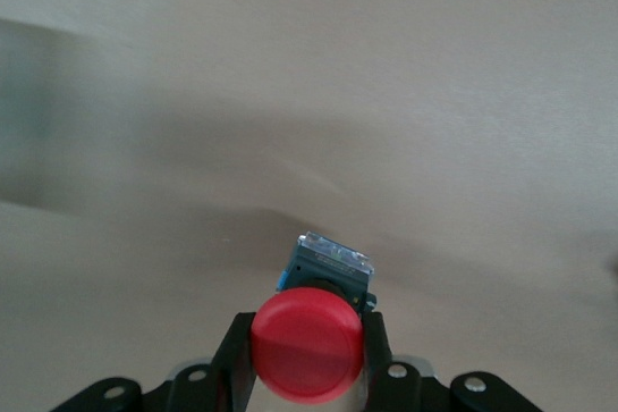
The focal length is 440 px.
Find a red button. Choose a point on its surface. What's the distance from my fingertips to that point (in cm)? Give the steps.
Where the fingertips would meet: at (309, 338), depth ≈ 16.4 cm
Red button: at (306, 336), depth ≈ 14.7 cm
Ahead = object depth − fingertip depth = 14.7 − 16.4 = -1.7 cm
Right of the fingertips ≈ 0.0 cm
Down from the fingertips ≈ -0.7 cm
Distance = √(ahead² + right² + down²) = √((-1.7)² + 0.0² + (-0.7)²) = 1.8 cm
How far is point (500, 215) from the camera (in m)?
0.267
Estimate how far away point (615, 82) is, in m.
0.253
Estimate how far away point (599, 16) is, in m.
0.248
